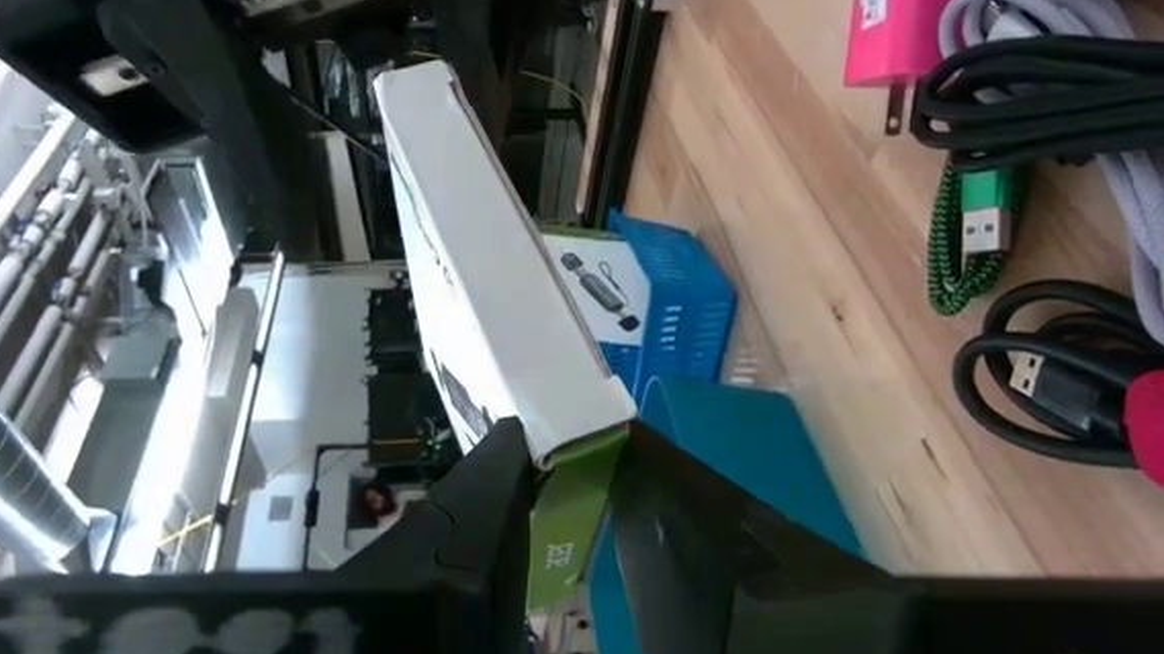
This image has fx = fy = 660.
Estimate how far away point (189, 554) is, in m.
4.042
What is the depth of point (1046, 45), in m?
0.154
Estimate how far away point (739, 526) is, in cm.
6.9
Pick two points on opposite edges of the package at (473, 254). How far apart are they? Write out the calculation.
Real size ≈ 9.3 cm
Opposite edges: (394, 71), (595, 535)
Size in the image = √((595 - 394)² + (535 - 71)²) = 506 px
